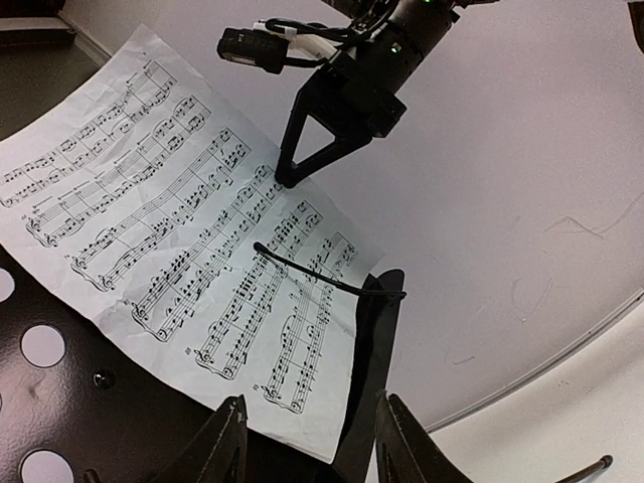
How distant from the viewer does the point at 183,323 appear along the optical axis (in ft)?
0.559

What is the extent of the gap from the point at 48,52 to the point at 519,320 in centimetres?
183.7

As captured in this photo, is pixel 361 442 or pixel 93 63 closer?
pixel 361 442

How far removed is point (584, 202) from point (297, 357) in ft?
1.699

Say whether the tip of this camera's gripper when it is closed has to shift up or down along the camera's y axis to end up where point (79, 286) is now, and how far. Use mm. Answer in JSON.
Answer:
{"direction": "up", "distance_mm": 27}

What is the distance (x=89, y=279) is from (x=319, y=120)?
7.60 inches

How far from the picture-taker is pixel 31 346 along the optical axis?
113 mm

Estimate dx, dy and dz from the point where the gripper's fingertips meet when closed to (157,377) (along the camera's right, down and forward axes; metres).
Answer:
(-0.074, 0.015, 0.050)

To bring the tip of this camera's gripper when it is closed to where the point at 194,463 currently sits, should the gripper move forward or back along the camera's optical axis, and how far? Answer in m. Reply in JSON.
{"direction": "back", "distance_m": 0.035}

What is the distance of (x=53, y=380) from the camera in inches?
4.35

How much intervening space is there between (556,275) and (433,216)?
0.251 m

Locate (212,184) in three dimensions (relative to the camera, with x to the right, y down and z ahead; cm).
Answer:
(-7.4, -3.8, 24.7)

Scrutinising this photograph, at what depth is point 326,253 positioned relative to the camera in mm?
279

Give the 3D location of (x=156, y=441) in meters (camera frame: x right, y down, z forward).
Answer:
(-0.067, 0.089, 0.120)

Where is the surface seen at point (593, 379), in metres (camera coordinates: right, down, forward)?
(0.466, 0.239, 0.400)

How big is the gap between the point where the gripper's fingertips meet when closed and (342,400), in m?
0.093

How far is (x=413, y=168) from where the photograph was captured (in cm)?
50.0

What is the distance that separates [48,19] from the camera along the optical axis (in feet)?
3.406

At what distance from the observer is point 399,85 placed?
0.807ft

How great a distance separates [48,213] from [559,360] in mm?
751

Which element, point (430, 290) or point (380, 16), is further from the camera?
point (430, 290)

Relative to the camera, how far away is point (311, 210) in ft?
0.945

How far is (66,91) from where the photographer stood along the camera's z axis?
98.0 centimetres

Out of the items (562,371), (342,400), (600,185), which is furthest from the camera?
(562,371)

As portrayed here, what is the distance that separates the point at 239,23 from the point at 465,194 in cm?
44.5

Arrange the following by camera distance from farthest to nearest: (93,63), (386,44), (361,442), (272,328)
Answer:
1. (93,63)
2. (386,44)
3. (272,328)
4. (361,442)

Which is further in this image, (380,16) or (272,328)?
(380,16)
